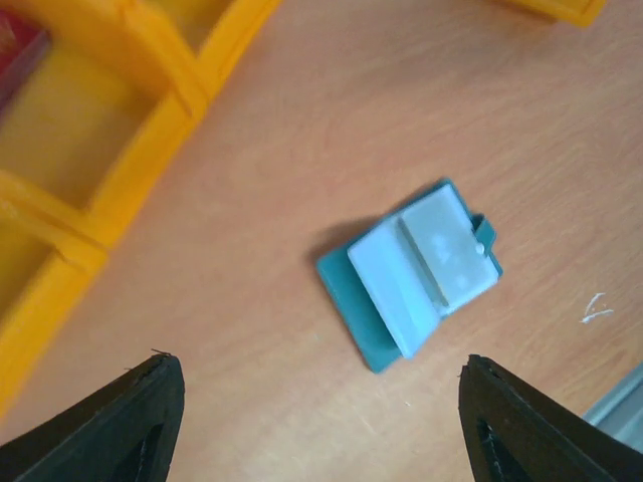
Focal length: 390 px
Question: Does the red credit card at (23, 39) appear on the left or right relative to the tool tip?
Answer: left

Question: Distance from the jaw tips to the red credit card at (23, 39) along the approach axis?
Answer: 217mm

